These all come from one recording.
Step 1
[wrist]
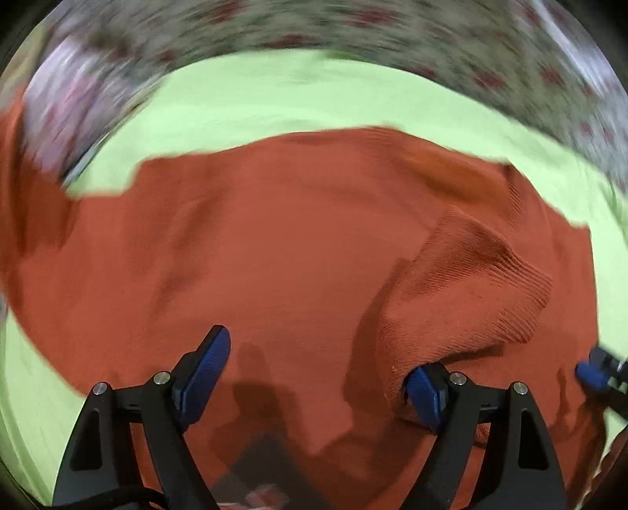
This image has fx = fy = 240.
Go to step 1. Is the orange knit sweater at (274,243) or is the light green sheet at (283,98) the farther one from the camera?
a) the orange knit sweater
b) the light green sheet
b
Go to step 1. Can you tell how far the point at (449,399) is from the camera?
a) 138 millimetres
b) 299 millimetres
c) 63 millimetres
c
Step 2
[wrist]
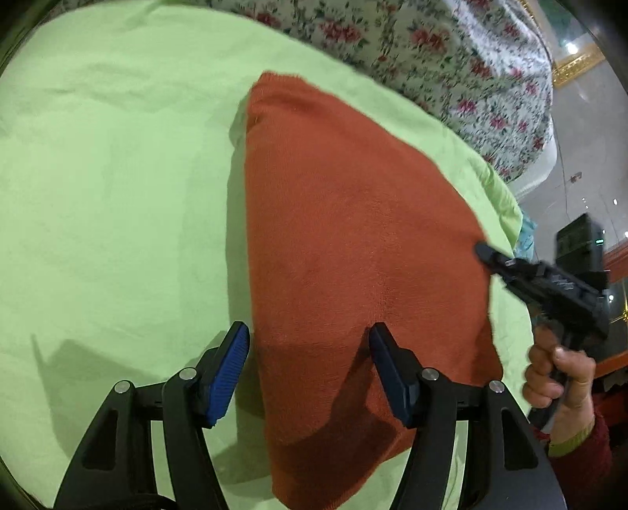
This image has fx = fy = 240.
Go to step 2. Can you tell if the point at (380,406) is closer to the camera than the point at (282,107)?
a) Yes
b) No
a
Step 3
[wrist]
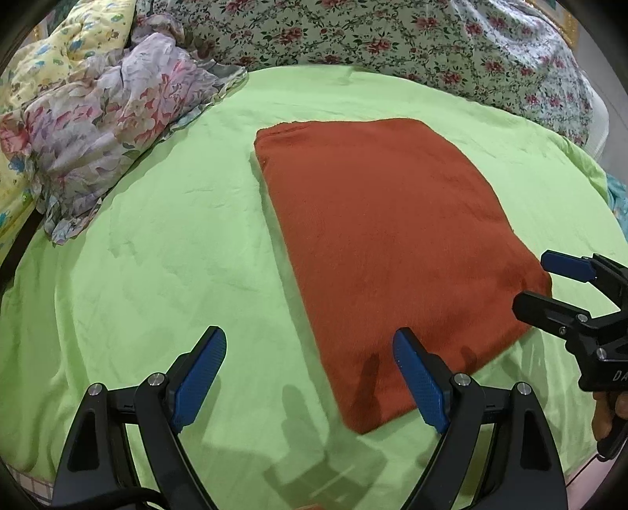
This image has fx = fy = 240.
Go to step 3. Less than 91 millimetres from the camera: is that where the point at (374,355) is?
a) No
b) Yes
a
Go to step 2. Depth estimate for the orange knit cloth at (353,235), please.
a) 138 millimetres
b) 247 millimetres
a
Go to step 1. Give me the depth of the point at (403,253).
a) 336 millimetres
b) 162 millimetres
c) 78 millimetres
b
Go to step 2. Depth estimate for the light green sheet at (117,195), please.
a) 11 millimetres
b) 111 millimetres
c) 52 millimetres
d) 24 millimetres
b
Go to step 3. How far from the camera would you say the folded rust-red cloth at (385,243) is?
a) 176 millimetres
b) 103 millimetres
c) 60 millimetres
a
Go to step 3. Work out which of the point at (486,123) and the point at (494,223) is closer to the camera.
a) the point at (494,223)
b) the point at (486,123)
a
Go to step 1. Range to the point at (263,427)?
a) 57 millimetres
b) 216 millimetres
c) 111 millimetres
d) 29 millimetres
c
